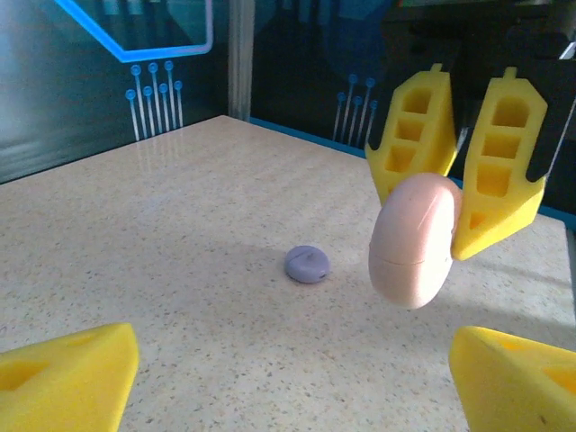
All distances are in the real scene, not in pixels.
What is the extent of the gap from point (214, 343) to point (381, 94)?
0.25m

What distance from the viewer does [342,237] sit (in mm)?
458

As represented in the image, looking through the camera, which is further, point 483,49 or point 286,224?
point 286,224

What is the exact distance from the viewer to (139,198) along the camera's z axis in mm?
493

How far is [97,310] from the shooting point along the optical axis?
325 mm

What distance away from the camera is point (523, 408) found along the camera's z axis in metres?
0.06

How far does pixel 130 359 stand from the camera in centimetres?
8.9

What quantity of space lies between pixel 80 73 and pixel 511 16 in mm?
593

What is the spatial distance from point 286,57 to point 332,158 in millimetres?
262

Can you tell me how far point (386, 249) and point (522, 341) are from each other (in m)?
0.04

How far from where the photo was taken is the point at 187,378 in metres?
0.28

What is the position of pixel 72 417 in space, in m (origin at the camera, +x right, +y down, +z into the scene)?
(-0.042, 0.039, 0.068)

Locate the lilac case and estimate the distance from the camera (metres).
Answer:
[307, 264], 0.378 metres

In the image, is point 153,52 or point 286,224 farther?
point 153,52

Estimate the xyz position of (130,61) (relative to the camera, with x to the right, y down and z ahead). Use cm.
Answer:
(-27.1, -26.4, 59.5)

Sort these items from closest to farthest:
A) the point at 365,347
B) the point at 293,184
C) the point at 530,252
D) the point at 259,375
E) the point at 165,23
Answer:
1. the point at 259,375
2. the point at 365,347
3. the point at 530,252
4. the point at 293,184
5. the point at 165,23

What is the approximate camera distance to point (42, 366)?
0.223 ft

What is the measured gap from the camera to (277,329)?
32.4 centimetres
